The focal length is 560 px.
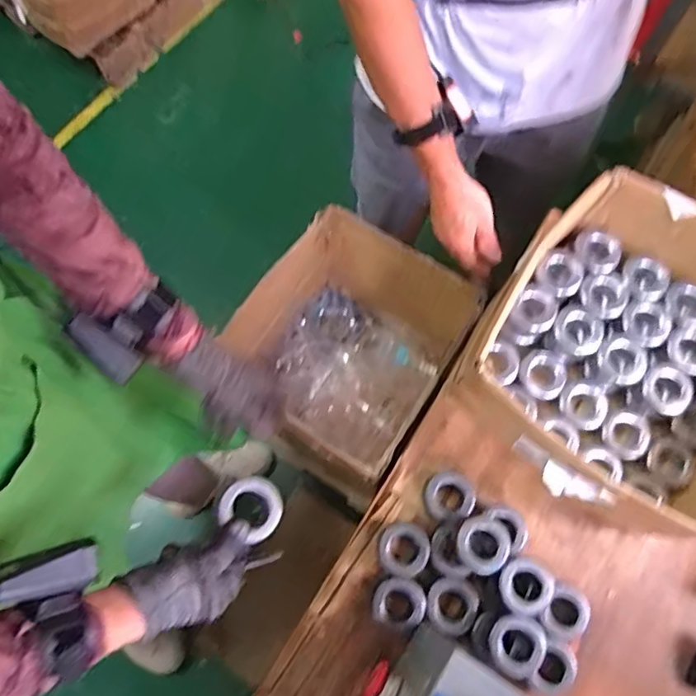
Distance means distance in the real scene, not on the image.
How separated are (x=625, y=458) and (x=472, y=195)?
1.259 ft

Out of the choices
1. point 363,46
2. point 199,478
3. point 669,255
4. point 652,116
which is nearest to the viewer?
point 363,46

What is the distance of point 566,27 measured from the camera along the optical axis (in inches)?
26.33

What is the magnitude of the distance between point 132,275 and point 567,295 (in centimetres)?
54.2

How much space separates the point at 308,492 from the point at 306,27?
1412mm

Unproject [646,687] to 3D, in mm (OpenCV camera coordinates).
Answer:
(355, 403, 663)

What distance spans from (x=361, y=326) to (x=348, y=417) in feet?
0.559

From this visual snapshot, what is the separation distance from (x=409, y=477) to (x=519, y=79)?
538mm

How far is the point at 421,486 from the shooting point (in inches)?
28.57

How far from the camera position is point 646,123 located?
61.21 inches

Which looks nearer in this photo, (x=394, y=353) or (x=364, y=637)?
(x=364, y=637)

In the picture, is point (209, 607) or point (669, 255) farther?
point (669, 255)

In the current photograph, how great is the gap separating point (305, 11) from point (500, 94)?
1.261 metres

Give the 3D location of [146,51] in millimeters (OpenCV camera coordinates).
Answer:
(-583, -857, 1612)

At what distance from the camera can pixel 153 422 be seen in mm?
676

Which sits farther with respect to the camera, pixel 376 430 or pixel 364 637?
pixel 376 430

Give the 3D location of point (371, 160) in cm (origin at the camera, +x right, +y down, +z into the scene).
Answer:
(4.0, -31.6, 93.9)

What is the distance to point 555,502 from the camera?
28.03 inches

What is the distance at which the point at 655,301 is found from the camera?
0.736m

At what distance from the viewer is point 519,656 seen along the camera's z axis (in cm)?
61.6

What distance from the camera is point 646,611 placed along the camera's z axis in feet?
2.273

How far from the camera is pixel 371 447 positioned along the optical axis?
954mm

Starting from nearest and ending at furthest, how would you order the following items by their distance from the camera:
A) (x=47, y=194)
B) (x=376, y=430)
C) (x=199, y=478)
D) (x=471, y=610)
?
(x=47, y=194)
(x=471, y=610)
(x=376, y=430)
(x=199, y=478)
